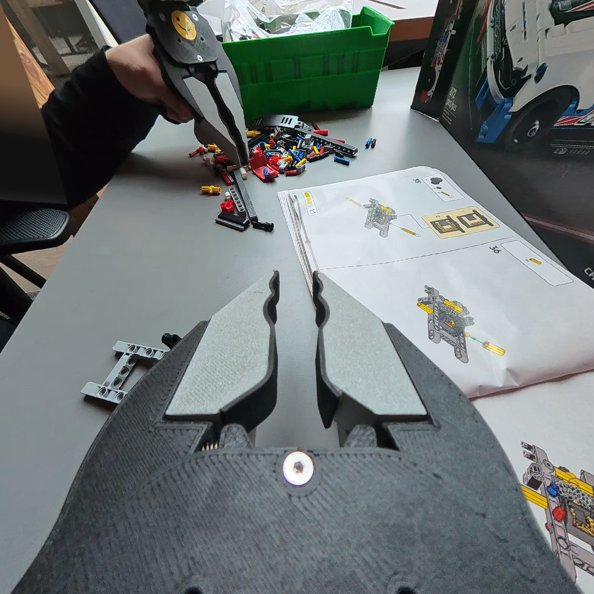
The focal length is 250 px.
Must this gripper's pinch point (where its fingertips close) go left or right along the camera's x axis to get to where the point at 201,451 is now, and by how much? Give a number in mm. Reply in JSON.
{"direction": "left", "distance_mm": 20}

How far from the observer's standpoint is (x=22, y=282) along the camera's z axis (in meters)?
1.212

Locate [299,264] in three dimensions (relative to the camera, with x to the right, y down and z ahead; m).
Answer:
(0.003, -0.031, 0.237)

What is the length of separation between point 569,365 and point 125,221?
1.386 feet

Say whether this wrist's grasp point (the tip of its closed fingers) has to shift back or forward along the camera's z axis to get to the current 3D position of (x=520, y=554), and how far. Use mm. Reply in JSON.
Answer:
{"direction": "back", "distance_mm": 110}

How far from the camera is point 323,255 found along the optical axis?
233 millimetres

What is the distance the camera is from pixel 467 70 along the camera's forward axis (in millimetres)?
323

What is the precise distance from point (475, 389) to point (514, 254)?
136 millimetres

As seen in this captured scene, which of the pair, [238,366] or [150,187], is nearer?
[238,366]

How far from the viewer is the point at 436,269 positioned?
21.5cm

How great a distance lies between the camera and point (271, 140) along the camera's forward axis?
37.1 cm

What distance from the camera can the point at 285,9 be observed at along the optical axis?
470 millimetres

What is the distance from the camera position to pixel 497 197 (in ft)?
0.897

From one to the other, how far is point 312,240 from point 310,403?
0.496ft

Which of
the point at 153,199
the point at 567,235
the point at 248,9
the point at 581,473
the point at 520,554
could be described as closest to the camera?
the point at 520,554

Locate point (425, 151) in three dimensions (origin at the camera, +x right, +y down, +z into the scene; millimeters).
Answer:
(177, -201, 344)

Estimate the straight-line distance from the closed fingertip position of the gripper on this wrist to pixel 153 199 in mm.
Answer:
277

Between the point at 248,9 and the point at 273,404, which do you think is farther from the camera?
the point at 248,9

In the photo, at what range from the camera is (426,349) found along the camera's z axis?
0.167 meters

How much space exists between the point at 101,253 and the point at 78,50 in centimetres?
500.2

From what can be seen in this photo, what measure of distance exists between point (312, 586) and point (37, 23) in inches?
209.60

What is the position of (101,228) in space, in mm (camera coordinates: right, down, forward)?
(-231, -81, 293)

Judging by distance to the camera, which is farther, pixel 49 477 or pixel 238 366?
pixel 49 477

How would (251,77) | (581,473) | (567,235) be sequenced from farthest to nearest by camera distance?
(251,77) > (567,235) > (581,473)

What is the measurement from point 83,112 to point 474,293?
494 millimetres

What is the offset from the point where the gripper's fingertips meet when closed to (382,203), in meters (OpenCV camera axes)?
(0.097, -0.092, 0.128)

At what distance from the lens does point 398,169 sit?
0.322m
